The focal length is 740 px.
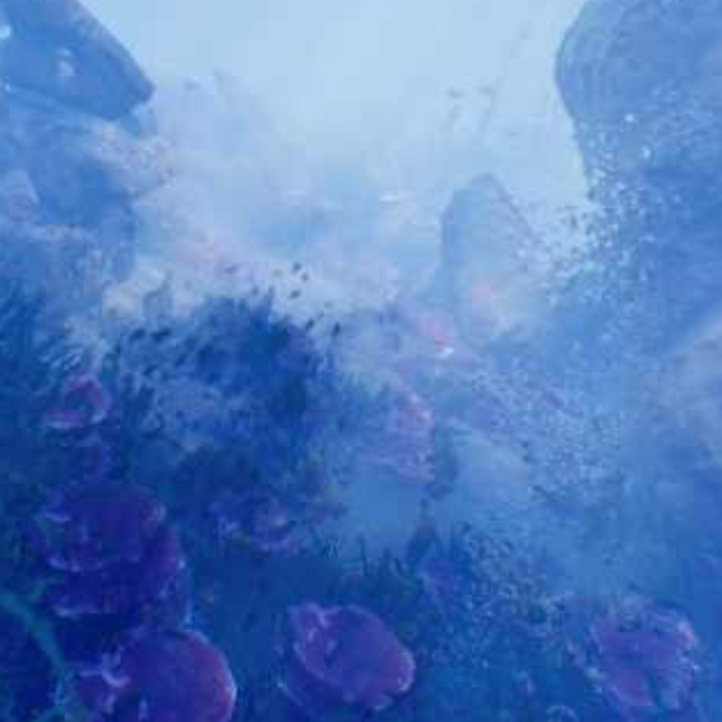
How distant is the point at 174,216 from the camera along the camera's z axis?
16.9 metres

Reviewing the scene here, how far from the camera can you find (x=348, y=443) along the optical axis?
10.7m

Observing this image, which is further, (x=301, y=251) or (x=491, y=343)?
(x=301, y=251)

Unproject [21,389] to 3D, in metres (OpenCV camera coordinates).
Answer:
(-2.99, 0.23, 6.39)

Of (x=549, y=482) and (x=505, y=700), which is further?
(x=549, y=482)

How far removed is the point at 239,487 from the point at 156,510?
211cm

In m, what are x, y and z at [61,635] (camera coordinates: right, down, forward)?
(-2.02, 1.77, 5.17)

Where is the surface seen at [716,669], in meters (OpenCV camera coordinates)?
(3.68, 3.12, 9.01)

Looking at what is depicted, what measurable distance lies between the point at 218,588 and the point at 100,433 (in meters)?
1.92

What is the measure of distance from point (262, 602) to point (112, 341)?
211 inches

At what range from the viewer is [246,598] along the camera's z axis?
6.83 m

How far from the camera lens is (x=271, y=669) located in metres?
7.10

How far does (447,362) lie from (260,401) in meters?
3.86

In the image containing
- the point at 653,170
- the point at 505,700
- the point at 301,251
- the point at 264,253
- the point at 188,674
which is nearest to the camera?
the point at 188,674

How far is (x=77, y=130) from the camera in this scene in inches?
493

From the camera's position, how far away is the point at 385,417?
10410 millimetres

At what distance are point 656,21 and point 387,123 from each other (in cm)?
3269

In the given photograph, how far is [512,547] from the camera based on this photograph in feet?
33.8

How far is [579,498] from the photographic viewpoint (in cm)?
1146

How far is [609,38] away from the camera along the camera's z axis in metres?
13.7

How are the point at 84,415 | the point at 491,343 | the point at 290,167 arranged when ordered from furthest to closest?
the point at 290,167
the point at 491,343
the point at 84,415

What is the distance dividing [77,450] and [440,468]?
19.4ft

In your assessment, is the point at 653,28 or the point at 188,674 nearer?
the point at 188,674
